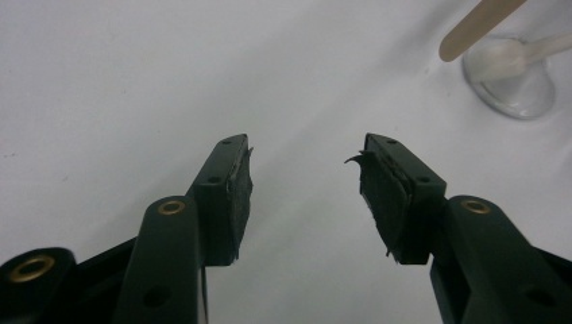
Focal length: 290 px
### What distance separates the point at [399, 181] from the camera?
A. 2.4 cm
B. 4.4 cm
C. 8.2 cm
C. 8.2 cm

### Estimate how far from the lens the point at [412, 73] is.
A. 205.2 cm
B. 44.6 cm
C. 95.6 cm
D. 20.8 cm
D. 20.8 cm

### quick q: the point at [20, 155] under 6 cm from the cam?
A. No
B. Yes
A. No

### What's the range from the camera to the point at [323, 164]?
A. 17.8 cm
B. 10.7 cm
A. 17.8 cm

